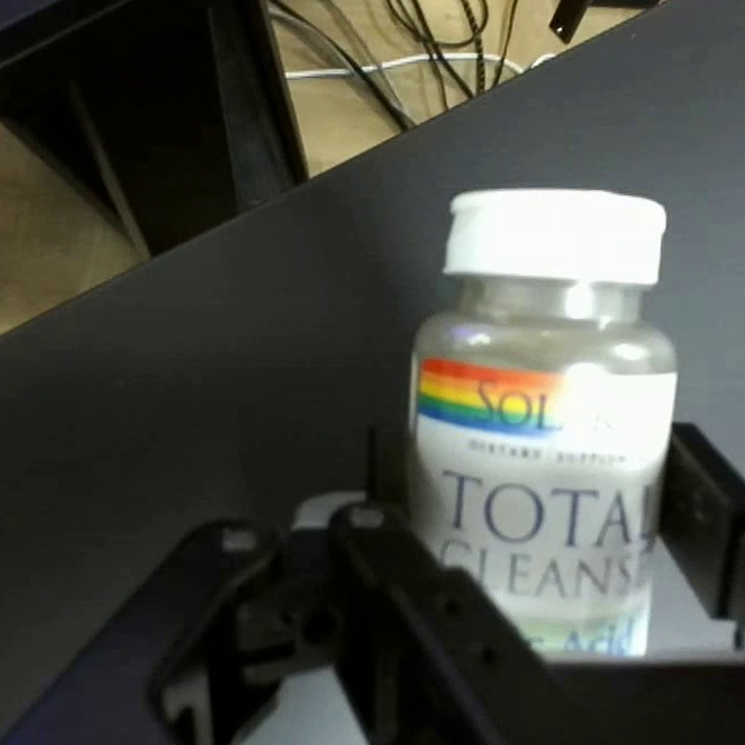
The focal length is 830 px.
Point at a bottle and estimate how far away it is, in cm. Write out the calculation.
Position in the image: (552, 470)
Edges: (409, 414), (671, 427)
Size in pixels = √((671 − 409)² + (427 − 414)²) = 262 px
True size ≈ 4.7 cm
Depth = focal length × true size / size in pixels = 830 × 4.7 / 262 = 14.9 cm
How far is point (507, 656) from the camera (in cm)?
8.8
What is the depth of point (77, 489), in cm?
24.7
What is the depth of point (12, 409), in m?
0.249
